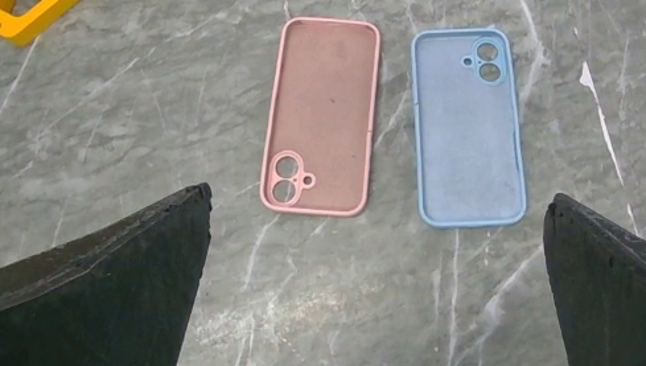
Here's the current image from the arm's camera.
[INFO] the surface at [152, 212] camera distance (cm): 13.0
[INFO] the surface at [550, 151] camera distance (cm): 40.3
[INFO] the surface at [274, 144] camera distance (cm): 42.9
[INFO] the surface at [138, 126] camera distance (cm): 44.5
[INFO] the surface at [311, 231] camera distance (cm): 41.1
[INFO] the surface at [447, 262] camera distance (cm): 39.5
